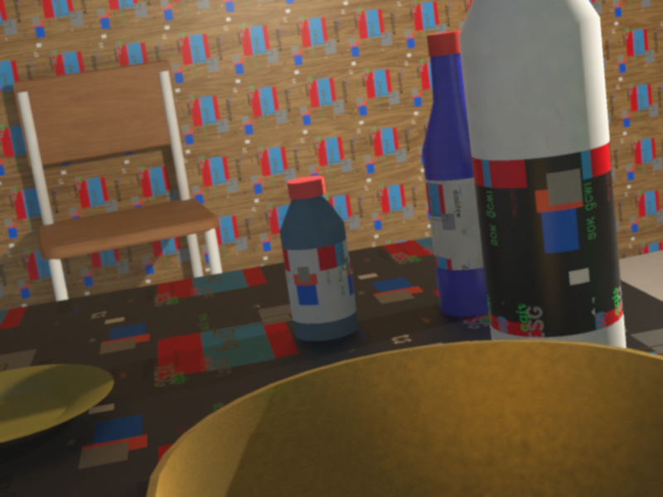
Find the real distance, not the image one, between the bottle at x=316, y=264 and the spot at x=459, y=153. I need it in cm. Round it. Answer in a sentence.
That's roughly 14 centimetres.
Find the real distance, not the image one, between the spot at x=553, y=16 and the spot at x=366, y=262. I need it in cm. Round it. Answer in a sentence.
That's roughly 51 centimetres.
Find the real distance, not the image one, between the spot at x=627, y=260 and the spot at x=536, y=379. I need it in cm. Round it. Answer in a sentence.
That's roughly 311 centimetres.
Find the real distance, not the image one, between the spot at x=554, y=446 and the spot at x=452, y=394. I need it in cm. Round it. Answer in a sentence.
That's roughly 5 centimetres.
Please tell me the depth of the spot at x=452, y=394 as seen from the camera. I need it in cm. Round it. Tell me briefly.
44 centimetres or so.
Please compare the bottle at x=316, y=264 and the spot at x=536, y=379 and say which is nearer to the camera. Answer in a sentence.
That's the spot at x=536, y=379.
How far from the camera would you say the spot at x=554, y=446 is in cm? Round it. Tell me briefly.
Somewhere near 43 centimetres.
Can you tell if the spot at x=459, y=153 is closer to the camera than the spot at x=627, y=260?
Yes
